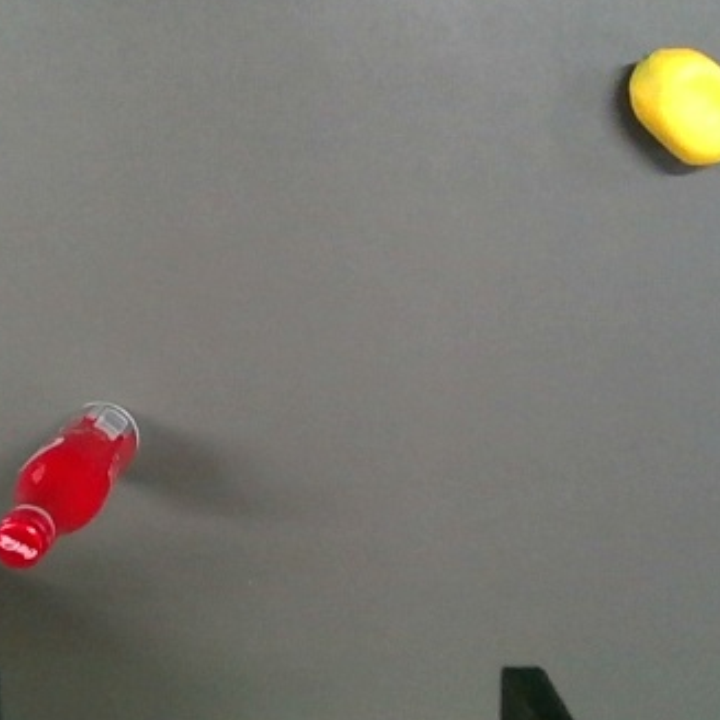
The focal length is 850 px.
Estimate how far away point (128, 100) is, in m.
0.549
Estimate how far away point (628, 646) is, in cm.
65.1
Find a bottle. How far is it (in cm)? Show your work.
Location: (67, 481)
Endpoints: (33, 455), (93, 516)
Apparent span = √((93 − 33)² + (516 − 455)²) = 86 px
Real span ≈ 5.2 cm
Depth = focal length × real span / apparent span = 850 × 5.2 / 86 = 51.4 cm
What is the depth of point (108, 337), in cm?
58.9
